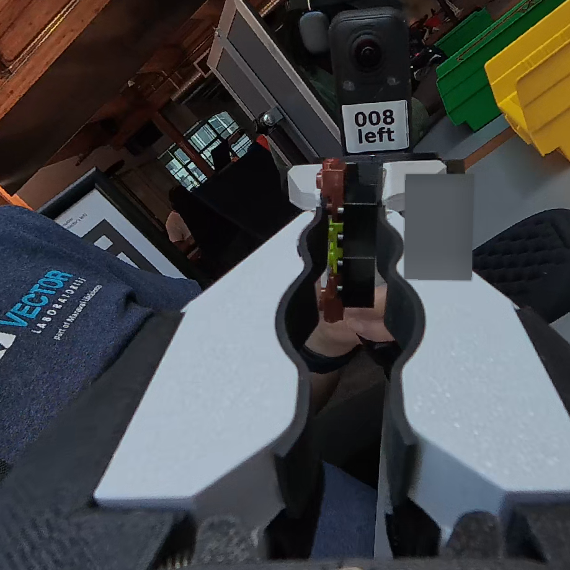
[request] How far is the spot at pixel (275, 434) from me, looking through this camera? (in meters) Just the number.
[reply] 0.07
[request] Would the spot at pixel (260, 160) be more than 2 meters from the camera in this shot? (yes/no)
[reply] no
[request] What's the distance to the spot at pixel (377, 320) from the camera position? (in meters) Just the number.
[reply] 0.27
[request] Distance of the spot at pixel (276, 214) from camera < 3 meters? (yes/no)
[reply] yes
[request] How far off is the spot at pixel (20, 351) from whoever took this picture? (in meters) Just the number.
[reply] 0.31
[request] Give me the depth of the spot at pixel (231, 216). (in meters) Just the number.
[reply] 1.39
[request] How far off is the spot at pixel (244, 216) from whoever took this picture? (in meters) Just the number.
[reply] 1.41
